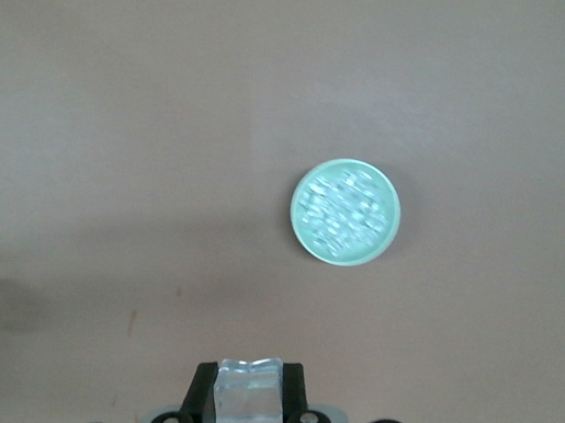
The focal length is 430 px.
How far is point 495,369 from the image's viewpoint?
60.2cm

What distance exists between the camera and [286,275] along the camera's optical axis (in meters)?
0.60

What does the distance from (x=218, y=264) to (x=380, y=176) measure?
0.25 m

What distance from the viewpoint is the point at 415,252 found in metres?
0.59

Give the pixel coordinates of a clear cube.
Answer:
[247,396]

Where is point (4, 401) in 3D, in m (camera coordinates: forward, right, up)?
(0.650, -0.441, -0.303)

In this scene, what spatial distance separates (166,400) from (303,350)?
228mm

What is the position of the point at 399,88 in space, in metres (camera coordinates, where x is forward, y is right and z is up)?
(0.566, 0.154, 0.161)

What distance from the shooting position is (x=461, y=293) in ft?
1.94

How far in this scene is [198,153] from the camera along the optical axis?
589mm

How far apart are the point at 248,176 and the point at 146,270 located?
203mm

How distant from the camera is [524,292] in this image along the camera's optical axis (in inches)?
23.10

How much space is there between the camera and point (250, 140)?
0.58 metres

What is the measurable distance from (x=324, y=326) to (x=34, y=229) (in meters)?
0.45

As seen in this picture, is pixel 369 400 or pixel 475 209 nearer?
pixel 475 209

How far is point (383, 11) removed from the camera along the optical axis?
0.56m
